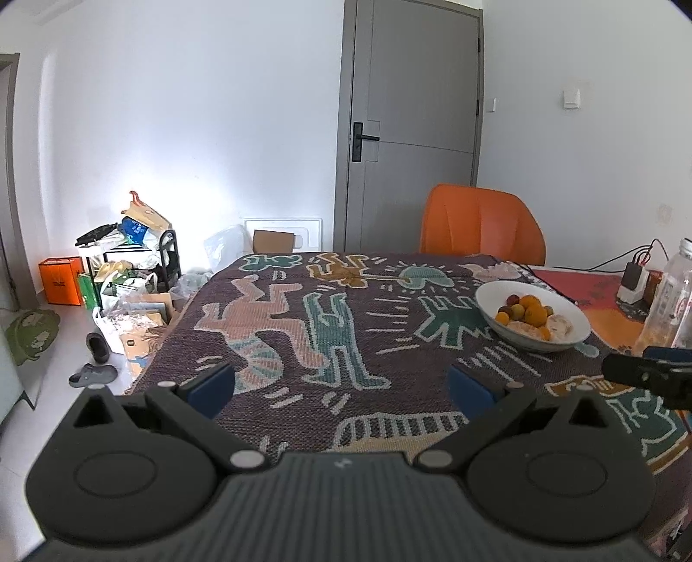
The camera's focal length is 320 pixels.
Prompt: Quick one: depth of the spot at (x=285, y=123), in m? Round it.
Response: about 1.6 meters

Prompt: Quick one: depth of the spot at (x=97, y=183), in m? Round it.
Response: about 1.6 meters

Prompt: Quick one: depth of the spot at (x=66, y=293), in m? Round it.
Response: about 1.7 meters

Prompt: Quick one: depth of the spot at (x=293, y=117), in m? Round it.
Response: about 1.6 meters

